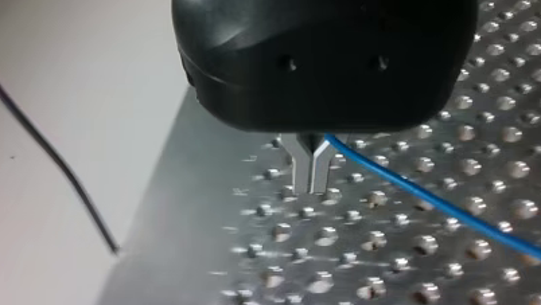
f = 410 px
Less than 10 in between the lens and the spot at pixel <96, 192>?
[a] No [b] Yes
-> b
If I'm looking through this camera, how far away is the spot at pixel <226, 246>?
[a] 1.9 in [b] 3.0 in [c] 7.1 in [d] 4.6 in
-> c
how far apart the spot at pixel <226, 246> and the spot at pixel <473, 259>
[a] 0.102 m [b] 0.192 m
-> a
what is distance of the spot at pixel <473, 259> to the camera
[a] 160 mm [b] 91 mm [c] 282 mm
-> a
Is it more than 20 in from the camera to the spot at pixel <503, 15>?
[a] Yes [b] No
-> b
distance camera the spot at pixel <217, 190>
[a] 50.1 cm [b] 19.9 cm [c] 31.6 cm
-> b
